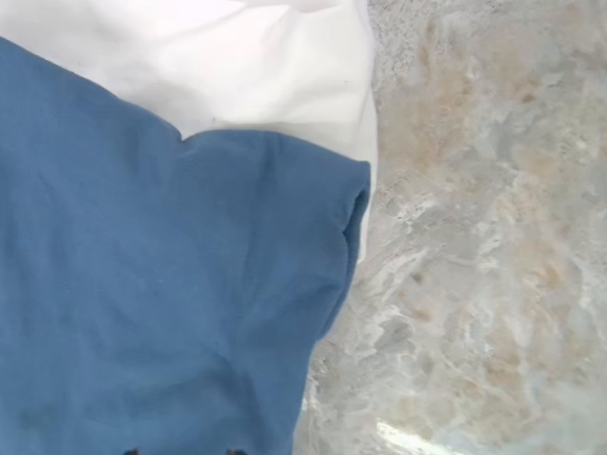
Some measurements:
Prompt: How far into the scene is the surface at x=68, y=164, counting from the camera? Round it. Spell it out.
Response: Eighteen centimetres.

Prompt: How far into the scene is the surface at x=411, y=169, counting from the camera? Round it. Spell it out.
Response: Twenty-four centimetres.

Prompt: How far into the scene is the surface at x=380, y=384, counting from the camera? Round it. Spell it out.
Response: Twenty-three centimetres.

